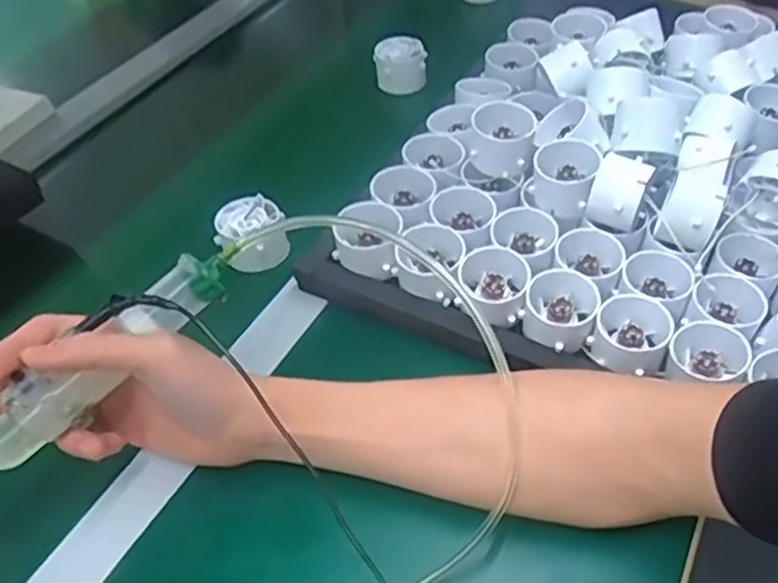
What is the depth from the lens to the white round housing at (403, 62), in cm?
73.4
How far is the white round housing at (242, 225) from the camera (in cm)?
56.8
